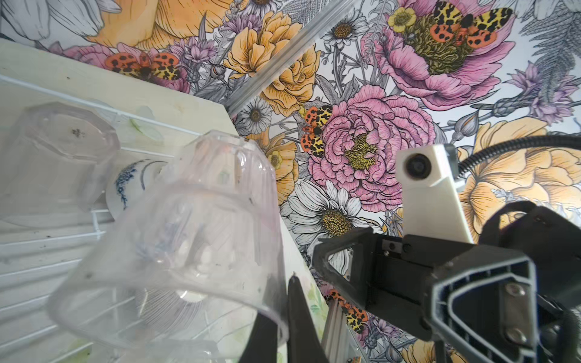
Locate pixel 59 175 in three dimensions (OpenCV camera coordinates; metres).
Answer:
(-0.197, 0.001, 0.180)

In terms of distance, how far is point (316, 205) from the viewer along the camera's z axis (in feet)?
2.259

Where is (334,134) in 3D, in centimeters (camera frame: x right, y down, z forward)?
(16.1, -11.8, 64.1)

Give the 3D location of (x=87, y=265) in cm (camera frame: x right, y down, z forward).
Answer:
(-6.2, 2.7, 6.5)

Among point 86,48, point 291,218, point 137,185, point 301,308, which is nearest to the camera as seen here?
point 301,308

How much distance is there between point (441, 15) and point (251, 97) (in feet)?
1.861

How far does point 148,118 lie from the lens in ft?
1.343

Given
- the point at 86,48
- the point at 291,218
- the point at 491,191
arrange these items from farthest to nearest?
the point at 291,218, the point at 491,191, the point at 86,48

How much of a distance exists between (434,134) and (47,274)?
75.5cm

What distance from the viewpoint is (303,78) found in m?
0.659

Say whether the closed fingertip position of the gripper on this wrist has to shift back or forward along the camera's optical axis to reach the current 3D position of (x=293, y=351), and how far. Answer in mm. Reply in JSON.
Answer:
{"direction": "back", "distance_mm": 36}

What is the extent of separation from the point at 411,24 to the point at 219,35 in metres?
0.494

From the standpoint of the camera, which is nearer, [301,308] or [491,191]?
[301,308]

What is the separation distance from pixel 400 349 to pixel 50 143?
900mm

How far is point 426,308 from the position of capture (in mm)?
93

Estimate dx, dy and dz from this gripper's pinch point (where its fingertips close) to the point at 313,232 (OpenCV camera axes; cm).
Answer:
(10.3, 13.6, 61.0)

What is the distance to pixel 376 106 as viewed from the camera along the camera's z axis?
0.588m

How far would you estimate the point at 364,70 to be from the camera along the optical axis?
1.932 feet

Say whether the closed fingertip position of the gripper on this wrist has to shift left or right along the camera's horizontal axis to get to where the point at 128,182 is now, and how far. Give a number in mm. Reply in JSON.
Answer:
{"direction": "left", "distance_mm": 193}

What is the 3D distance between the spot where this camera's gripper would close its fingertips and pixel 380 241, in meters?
0.143

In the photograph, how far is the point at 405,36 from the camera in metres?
0.544

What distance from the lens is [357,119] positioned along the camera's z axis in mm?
611

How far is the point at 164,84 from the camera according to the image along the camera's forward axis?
520mm

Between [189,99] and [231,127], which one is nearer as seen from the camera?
[189,99]

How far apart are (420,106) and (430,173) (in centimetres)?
48.9

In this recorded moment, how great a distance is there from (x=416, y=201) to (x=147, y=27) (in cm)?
50.6

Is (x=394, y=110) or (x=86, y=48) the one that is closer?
(x=86, y=48)
